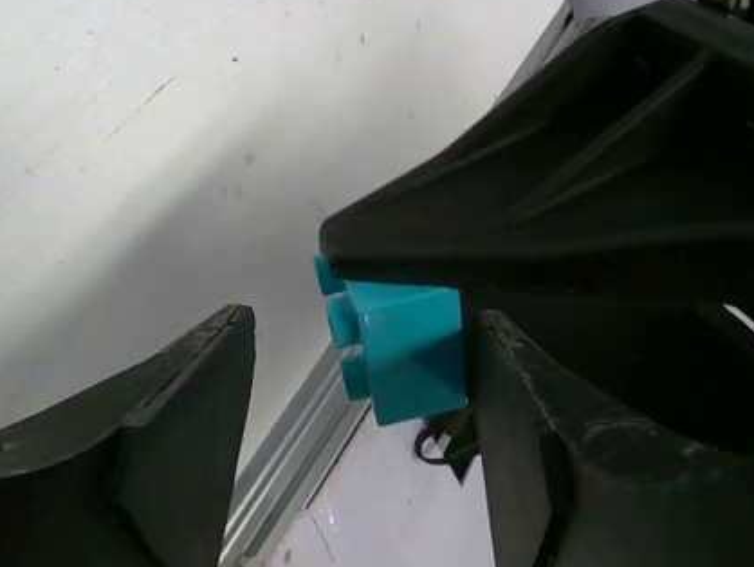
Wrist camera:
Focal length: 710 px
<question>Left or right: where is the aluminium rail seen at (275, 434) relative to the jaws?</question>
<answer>left</answer>
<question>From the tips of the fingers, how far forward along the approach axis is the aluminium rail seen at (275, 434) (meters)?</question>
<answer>0.063 m</answer>
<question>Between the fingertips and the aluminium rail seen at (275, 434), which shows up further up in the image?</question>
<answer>the fingertips</answer>
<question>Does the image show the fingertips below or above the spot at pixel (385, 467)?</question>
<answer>above</answer>
